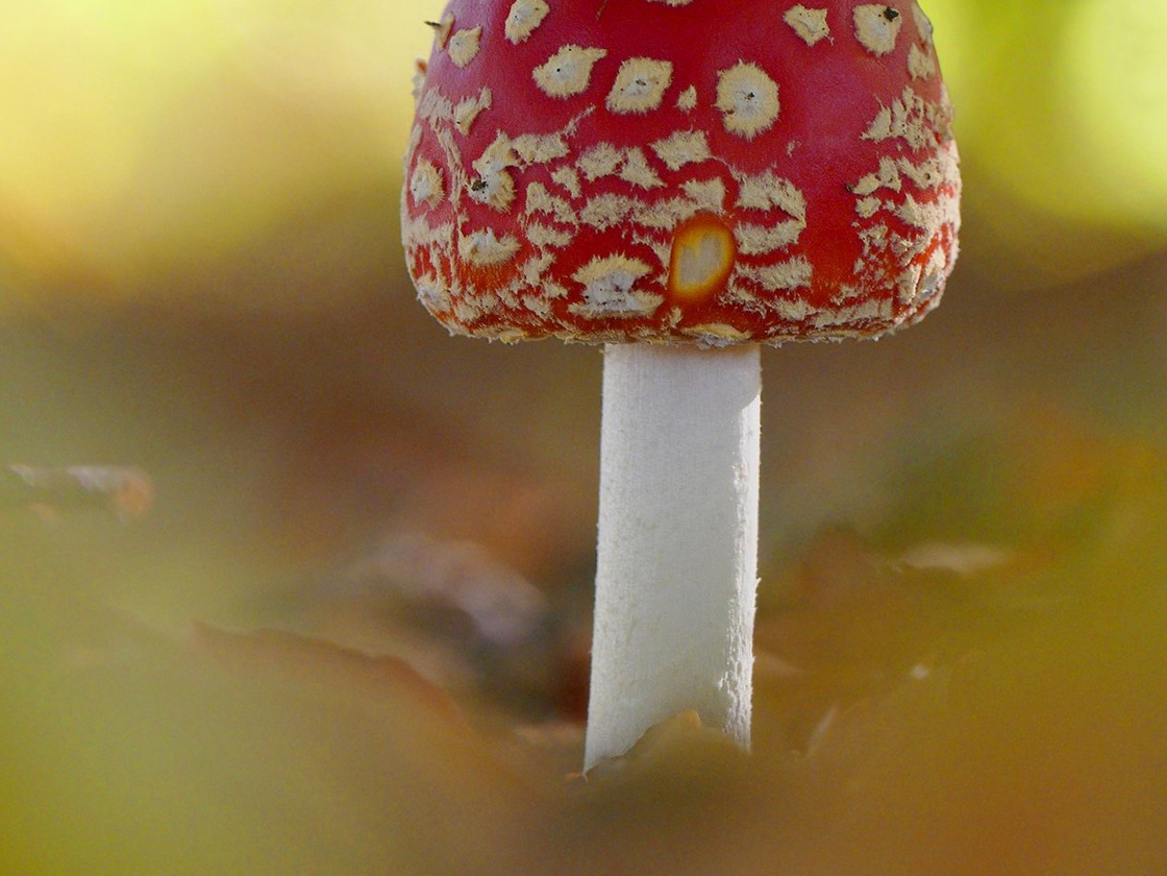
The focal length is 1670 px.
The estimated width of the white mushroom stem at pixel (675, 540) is 1.9 centimetres.
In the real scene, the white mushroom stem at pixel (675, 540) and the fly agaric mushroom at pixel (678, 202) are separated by 4.7 centimetres, point to point.
